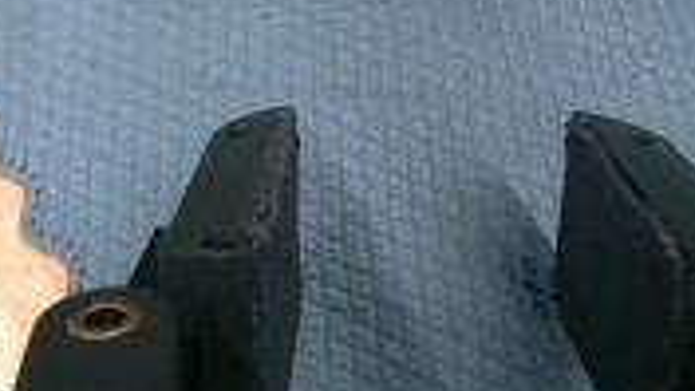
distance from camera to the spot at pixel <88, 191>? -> Maybe 12 cm.
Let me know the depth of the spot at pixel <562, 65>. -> That's 13 cm.
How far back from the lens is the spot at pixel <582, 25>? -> Roughly 13 cm from the viewpoint.
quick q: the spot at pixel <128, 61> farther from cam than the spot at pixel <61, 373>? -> Yes.
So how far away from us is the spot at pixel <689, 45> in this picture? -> The camera is 13 cm from the spot at pixel <689, 45>.
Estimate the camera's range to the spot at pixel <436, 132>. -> 12 cm or so.
